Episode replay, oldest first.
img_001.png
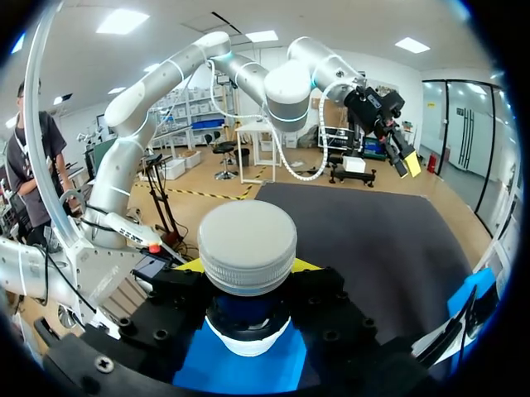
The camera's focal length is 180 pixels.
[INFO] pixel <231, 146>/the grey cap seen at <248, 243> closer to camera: The grey cap seen at <248, 243>.
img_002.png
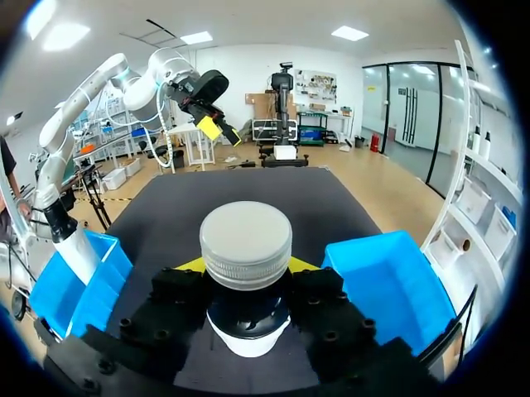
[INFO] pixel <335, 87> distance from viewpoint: 3.6 meters.
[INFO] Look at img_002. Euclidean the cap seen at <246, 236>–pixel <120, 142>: 5.1 meters.
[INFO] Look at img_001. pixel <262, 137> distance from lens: 3.5 meters.
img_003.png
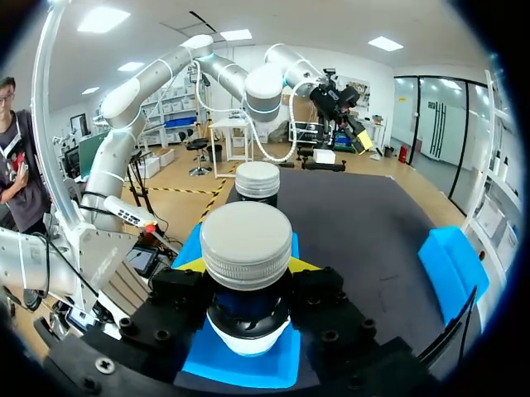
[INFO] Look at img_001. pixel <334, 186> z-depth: 2.2 meters.
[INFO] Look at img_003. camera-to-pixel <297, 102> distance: 3.5 meters.
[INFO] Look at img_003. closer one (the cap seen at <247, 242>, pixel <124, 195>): The cap seen at <247, 242>.
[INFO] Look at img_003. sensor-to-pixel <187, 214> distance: 1.7 meters.
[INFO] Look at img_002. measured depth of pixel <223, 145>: 3.8 meters.
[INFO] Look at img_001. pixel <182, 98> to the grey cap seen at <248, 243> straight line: 5.1 meters.
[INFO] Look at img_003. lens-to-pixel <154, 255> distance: 0.8 meters.
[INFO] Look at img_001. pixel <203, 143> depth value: 4.2 meters.
